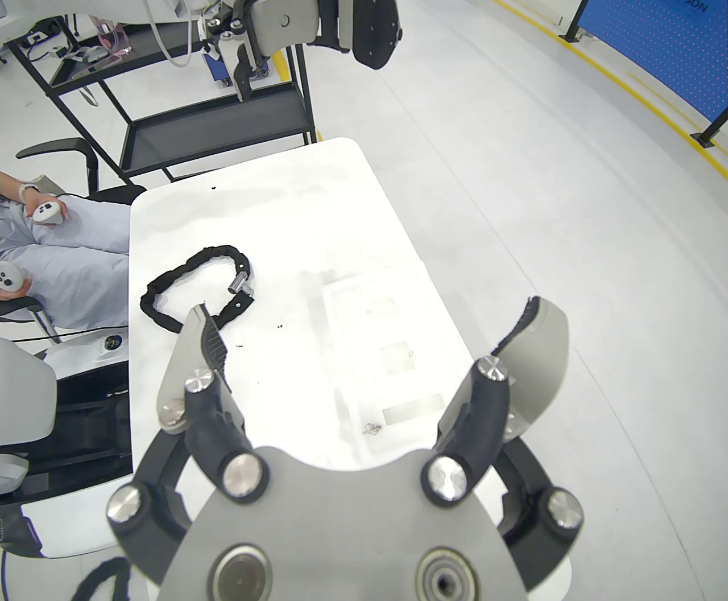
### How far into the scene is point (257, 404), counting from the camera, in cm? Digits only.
45.4

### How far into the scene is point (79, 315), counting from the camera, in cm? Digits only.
64.3

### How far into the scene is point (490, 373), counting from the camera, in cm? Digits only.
7.8

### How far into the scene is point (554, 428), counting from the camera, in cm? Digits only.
93.6

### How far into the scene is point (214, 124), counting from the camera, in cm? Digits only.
108.4

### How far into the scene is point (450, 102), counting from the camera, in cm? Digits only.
172.8

